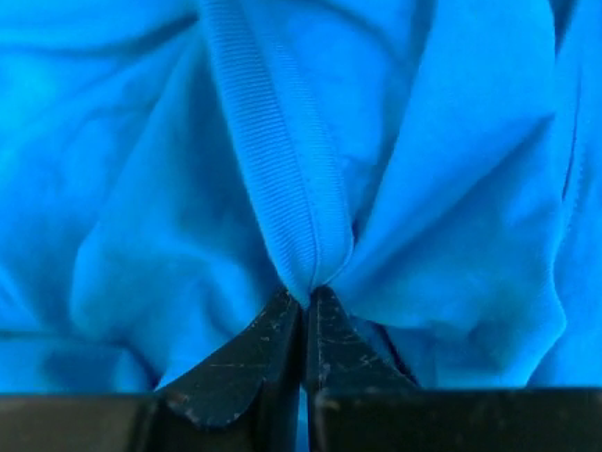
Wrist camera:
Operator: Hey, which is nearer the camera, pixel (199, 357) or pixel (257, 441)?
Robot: pixel (257, 441)
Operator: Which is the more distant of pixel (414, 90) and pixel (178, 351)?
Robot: pixel (178, 351)
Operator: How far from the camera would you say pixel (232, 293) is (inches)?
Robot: 5.9 inches
